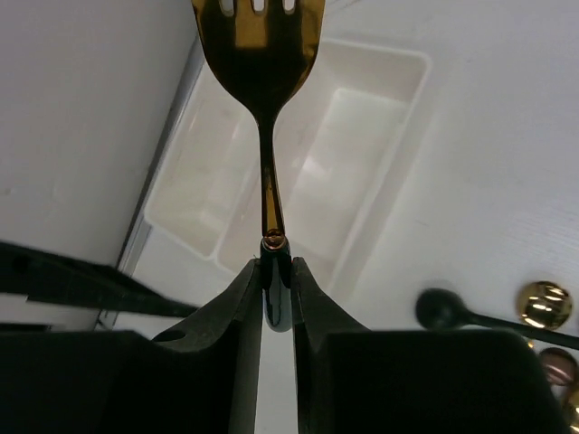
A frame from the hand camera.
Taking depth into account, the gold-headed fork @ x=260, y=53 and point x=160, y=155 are 643 millimeters apart.
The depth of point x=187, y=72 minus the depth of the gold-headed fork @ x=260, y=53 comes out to 583 millimeters.
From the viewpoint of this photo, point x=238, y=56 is 120 millimeters away.
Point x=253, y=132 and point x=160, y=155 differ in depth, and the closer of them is point x=253, y=132.
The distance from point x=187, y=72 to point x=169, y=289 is 426 millimeters.
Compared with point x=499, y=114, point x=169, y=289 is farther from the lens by 195 millimeters.
